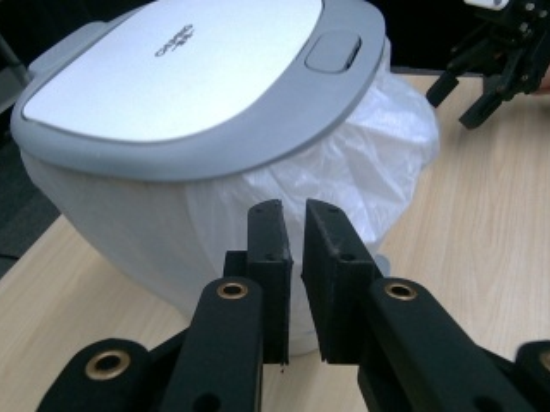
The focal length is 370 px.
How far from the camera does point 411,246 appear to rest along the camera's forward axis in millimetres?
393

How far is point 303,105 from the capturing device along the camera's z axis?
16.4cm

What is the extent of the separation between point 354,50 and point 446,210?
0.930ft

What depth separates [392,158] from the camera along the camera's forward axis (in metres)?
0.165

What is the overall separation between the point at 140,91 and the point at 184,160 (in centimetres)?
6.2

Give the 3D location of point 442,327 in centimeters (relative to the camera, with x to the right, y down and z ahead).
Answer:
(2.7, 2.0, 6.1)

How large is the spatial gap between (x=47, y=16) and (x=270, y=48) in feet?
8.192

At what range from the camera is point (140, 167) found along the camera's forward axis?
15.7 cm

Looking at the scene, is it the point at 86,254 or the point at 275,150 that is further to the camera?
the point at 86,254

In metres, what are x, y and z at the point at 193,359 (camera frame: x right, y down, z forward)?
(-0.012, 0.022, 0.053)

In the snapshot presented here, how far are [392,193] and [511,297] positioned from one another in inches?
9.95

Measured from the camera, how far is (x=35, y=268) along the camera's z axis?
464mm

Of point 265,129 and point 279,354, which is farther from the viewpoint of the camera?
point 265,129

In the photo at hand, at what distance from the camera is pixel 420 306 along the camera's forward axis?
0.218ft

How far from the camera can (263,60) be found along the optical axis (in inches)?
7.43

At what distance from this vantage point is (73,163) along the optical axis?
0.555 ft

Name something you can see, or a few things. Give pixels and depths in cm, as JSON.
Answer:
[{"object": "bin", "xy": [179, 103], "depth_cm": 17.4}]

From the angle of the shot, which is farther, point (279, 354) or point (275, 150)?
point (275, 150)
